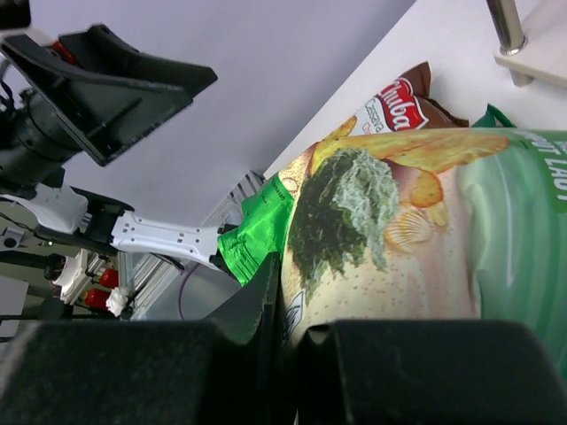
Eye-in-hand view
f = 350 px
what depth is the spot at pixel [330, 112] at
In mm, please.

732 millimetres.

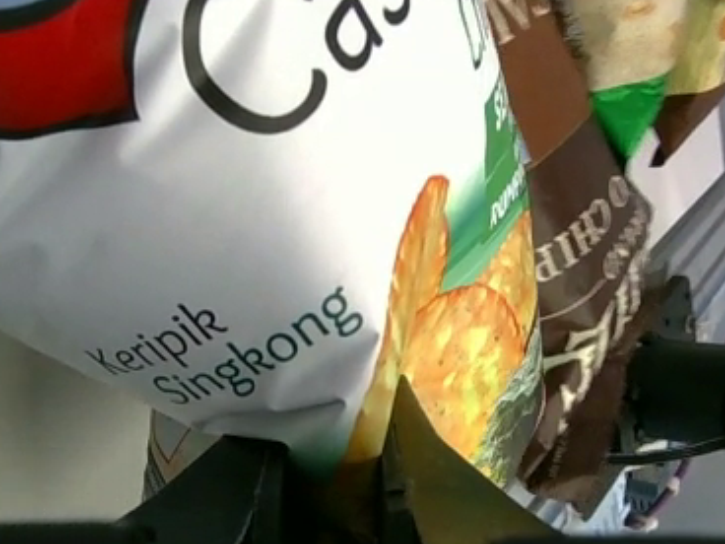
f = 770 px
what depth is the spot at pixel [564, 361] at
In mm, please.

288 millimetres.

